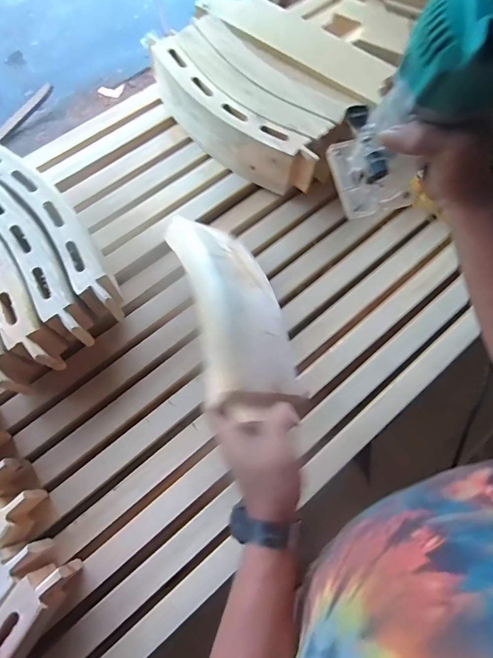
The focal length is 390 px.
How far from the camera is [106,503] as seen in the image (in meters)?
0.500

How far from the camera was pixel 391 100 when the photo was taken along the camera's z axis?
0.330 meters

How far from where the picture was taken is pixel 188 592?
0.547 meters

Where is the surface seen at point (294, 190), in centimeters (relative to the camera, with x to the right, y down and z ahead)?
(7.8, -22.7, 63.6)

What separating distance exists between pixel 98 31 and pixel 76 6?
0.256 m

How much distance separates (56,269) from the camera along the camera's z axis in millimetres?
482

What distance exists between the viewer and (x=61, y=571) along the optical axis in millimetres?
415

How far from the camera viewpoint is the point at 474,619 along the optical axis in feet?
0.600

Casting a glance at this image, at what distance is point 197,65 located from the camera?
60.1 cm

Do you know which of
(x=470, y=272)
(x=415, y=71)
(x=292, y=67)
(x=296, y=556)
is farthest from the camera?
(x=292, y=67)

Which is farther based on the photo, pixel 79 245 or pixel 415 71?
pixel 79 245

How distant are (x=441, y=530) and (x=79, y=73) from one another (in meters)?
2.464

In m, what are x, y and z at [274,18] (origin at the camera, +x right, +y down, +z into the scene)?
(0.052, -0.568, 0.710)

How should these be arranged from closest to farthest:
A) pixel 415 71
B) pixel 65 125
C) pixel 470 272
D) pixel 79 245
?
pixel 415 71 < pixel 470 272 < pixel 79 245 < pixel 65 125

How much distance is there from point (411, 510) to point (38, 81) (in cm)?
242.9

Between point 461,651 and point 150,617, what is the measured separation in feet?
1.581

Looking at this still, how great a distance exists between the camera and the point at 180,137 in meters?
0.661

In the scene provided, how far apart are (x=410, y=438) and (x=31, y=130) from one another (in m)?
2.080

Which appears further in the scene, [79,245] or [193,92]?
[193,92]

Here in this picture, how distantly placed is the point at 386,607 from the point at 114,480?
0.390 meters

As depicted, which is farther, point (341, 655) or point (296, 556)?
point (296, 556)

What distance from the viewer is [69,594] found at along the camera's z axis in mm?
439

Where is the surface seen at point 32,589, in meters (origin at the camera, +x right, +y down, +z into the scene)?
(-0.222, 0.270, 0.402)
